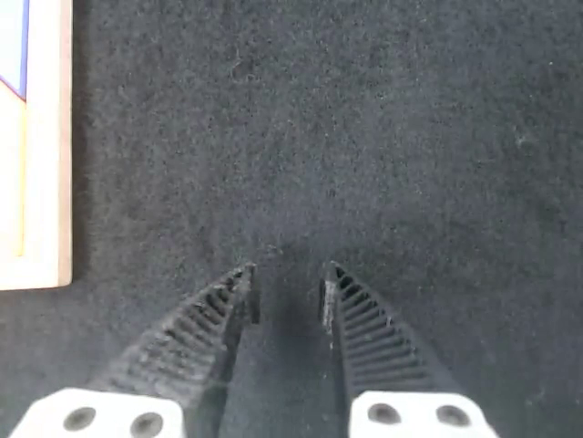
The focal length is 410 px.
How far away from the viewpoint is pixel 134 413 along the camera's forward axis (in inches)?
2.84

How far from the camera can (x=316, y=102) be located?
0.146 metres

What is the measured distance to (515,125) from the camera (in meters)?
0.146

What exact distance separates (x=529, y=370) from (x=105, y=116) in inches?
6.72

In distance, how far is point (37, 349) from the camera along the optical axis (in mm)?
140

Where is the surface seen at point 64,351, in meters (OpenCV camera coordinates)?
(-0.075, 0.047, 0.140)

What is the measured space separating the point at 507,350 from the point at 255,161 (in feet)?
0.356

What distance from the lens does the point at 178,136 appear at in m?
0.145

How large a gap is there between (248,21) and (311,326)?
0.109 meters

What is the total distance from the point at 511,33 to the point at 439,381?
0.128 meters

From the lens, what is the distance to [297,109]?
0.479 feet

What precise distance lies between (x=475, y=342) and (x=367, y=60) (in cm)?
10.5

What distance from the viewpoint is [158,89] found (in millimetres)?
146

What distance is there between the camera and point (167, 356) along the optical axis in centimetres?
8.8

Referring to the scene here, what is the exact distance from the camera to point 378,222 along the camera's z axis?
14.4 cm

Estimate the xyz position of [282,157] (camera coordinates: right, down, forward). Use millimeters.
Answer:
(-1, -19, 145)

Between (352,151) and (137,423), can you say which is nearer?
(137,423)

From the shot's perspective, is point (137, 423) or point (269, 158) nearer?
point (137, 423)

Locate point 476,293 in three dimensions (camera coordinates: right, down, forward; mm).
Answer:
(66, 28, 143)

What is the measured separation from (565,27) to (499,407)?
0.445 feet

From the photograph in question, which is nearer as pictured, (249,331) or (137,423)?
(137,423)
